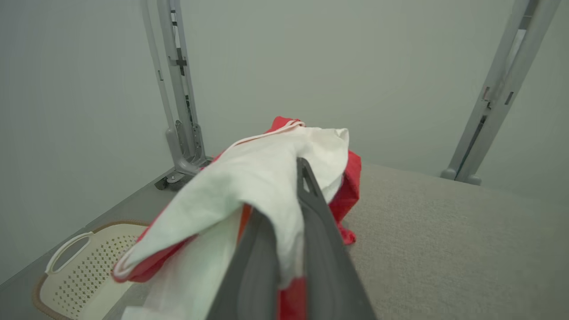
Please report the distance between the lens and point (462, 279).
approximately 22.9 cm
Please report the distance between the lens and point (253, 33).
approximately 70.1 cm
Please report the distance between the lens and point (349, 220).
approximately 30.5 cm
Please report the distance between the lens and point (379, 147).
approximately 73.3 cm
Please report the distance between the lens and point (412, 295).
approximately 21.7 cm
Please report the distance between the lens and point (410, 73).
approximately 60.5 cm
